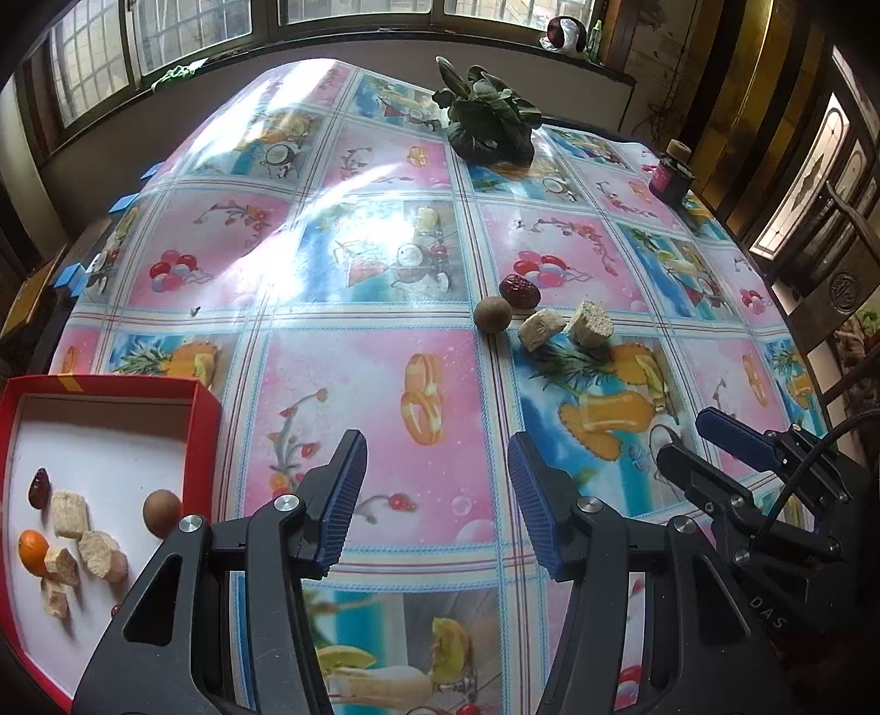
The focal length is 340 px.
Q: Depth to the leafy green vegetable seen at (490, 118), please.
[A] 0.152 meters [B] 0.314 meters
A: [B]
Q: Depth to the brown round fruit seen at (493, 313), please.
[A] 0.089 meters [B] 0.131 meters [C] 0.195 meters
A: [C]
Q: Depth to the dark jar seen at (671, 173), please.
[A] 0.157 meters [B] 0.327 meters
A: [B]
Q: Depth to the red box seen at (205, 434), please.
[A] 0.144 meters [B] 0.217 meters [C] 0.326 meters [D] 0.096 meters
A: [A]
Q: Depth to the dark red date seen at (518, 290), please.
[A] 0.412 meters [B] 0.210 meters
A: [B]
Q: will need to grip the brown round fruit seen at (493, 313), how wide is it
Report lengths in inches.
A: 0.9 inches
